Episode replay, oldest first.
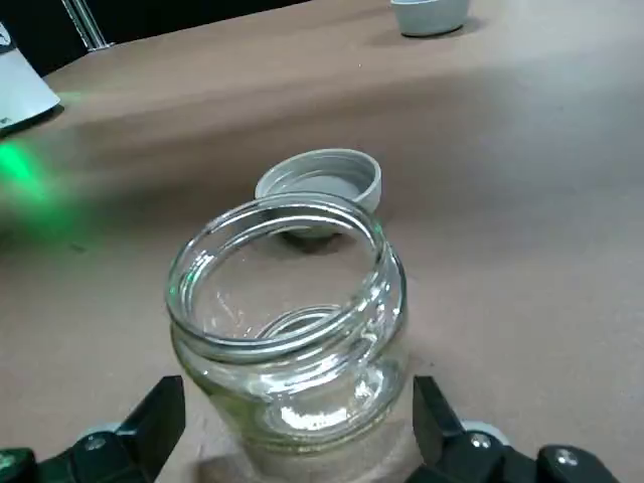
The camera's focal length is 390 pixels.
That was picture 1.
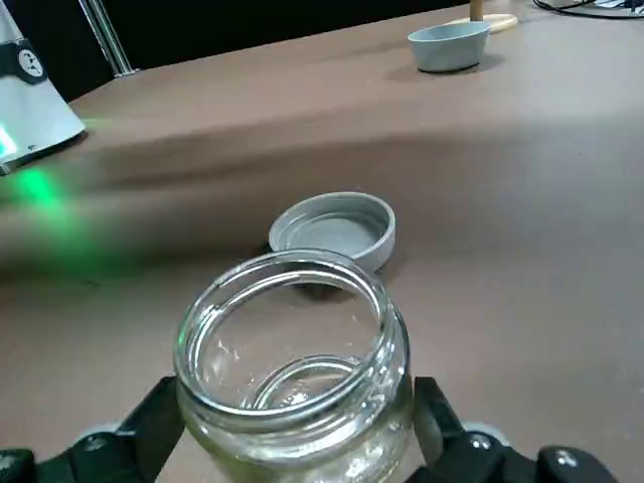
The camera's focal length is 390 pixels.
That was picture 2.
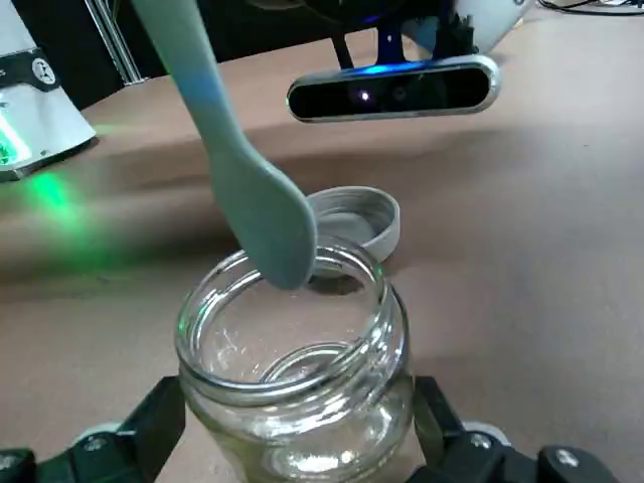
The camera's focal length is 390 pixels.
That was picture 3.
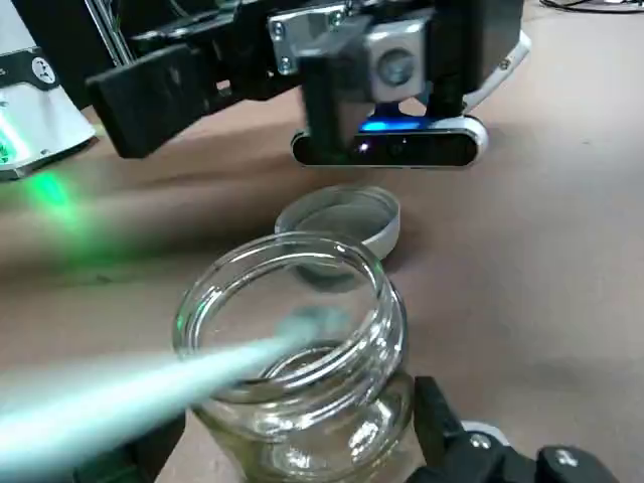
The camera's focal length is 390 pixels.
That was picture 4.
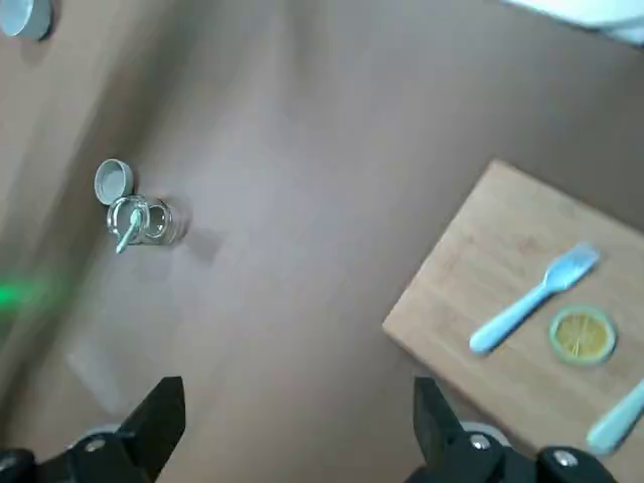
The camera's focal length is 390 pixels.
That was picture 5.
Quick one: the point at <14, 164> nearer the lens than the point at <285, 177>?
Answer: nope
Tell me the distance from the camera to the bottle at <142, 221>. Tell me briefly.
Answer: It's roughly 612 millimetres from the lens.
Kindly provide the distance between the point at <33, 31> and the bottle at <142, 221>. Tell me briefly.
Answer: It's about 570 millimetres.
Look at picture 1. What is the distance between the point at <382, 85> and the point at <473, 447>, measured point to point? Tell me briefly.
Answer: Looks like 420 millimetres.
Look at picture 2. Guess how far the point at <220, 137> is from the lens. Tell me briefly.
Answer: Estimated at 523 millimetres.
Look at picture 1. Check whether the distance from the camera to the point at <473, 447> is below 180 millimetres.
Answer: yep
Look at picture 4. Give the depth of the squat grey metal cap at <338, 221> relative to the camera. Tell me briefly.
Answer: It's 279 millimetres away.
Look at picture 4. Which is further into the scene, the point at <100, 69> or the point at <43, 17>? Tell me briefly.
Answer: The point at <100, 69>.
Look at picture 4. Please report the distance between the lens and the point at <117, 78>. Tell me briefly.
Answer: Maybe 136 millimetres.
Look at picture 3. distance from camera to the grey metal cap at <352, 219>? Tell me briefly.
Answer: 282 millimetres from the camera.
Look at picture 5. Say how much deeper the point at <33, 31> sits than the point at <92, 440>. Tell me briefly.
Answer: 726 millimetres farther.
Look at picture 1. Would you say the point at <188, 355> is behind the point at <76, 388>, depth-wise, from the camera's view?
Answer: nope
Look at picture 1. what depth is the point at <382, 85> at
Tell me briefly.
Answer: Close to 444 millimetres.
